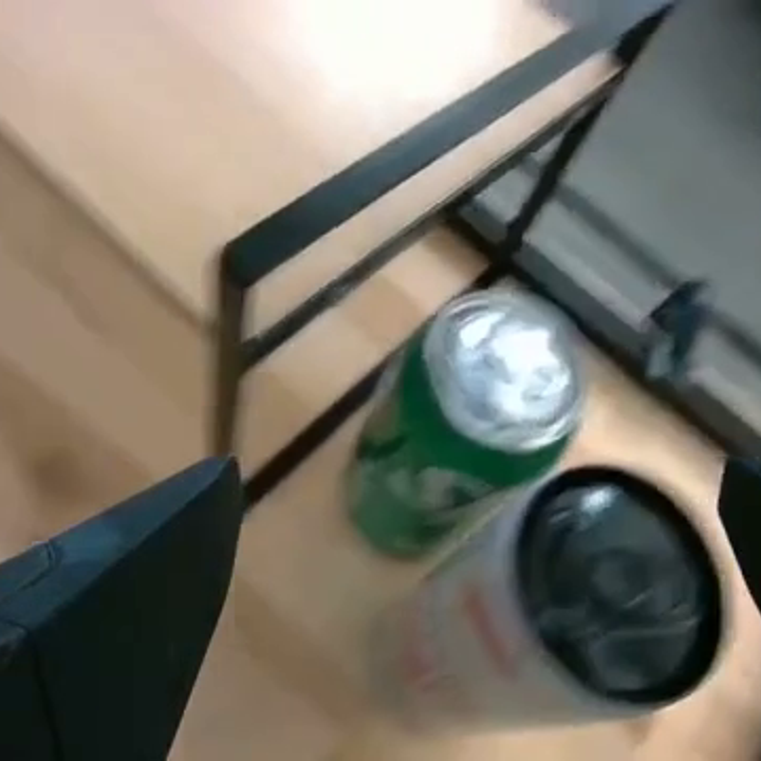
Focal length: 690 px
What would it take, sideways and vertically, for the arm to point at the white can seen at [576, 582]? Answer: Right: 2.0cm, then down: 3.8cm
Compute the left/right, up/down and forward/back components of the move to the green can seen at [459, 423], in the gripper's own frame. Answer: Left: 0.4cm, then down: 2.7cm, then forward: 8.5cm
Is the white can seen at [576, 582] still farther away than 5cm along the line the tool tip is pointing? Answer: No
